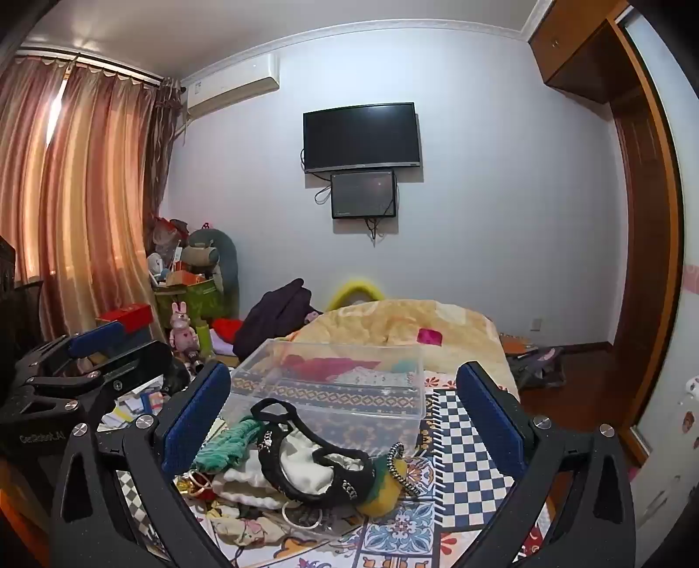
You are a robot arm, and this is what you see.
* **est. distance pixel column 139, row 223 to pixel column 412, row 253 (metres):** 1.97
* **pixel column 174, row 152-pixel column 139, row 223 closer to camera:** pixel column 139, row 223
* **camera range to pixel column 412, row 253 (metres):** 1.64
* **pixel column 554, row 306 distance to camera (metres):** 1.47
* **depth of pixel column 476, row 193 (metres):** 1.45
